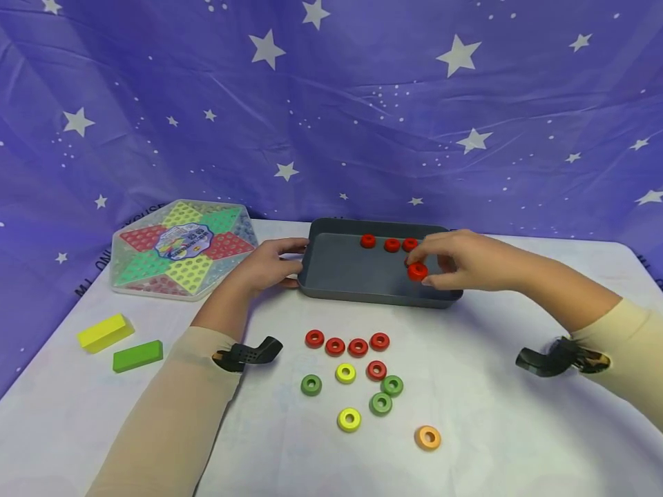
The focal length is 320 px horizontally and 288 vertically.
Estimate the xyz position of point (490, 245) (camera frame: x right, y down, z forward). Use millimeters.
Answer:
(184, -4, 361)

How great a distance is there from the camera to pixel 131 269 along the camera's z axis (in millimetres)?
565

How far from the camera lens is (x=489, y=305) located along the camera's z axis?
20.94 inches

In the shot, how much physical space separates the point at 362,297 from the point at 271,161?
0.995 ft

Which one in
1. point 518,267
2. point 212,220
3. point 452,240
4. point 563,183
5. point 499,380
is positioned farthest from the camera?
point 212,220

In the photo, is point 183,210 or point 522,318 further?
point 183,210

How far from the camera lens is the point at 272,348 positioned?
0.412 m

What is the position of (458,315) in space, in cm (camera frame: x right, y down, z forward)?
(21.0, 12.4, 51.8)

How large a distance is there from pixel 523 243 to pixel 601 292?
34.1 cm

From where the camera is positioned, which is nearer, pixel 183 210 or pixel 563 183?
pixel 563 183

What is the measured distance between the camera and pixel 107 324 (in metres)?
0.472

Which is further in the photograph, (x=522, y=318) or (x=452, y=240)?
(x=522, y=318)

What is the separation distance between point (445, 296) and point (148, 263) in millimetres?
526

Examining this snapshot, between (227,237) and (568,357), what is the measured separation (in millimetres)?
556

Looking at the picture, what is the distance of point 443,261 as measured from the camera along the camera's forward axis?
436 millimetres

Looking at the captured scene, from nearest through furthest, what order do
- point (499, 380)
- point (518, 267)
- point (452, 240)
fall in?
1. point (518, 267)
2. point (452, 240)
3. point (499, 380)

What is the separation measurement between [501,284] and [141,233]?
63.1 cm

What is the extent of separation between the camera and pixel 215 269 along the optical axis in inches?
22.35

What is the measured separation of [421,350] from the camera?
46.7cm

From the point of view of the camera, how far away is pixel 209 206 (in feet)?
2.244

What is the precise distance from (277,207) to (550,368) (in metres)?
0.519

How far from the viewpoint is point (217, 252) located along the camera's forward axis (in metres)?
0.599

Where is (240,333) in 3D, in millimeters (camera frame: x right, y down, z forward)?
(-125, 130, 438)
